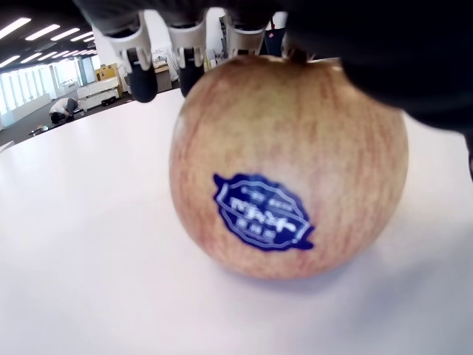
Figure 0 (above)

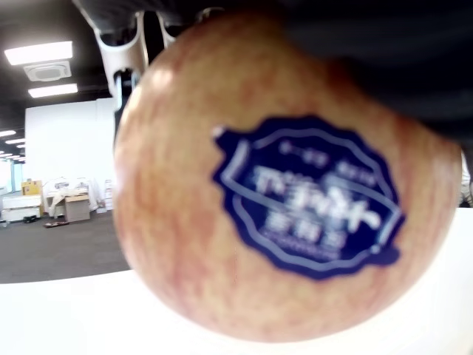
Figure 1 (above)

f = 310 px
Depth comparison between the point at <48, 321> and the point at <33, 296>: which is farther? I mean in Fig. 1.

the point at <33, 296>

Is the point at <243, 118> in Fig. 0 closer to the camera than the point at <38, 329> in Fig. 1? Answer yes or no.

yes

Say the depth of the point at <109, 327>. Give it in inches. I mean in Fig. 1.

about 12.9in

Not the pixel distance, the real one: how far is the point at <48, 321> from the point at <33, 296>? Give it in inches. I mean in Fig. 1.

about 4.3in

